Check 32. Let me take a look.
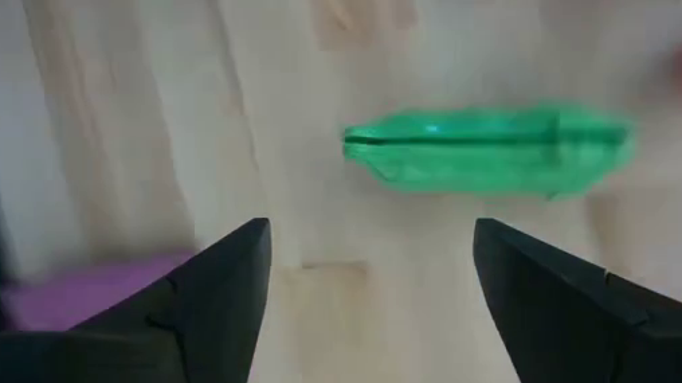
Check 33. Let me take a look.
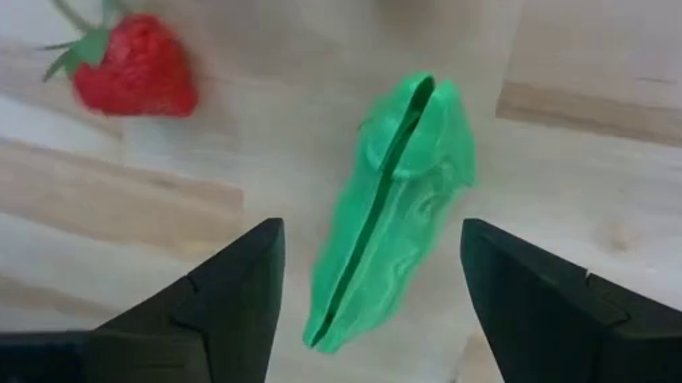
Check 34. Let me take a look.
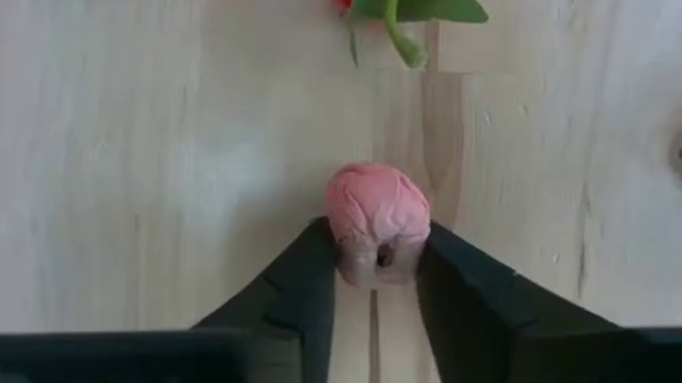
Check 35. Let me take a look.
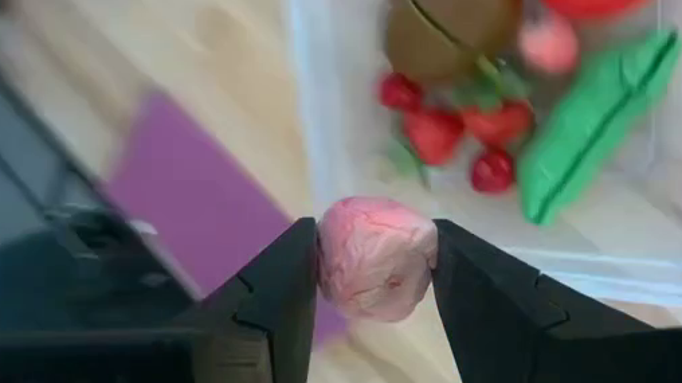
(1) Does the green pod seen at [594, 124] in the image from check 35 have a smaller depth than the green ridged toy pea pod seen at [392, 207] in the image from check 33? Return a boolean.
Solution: False
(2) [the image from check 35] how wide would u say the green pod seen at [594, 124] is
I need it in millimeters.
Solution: 30
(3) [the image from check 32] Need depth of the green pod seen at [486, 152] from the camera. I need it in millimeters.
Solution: 148
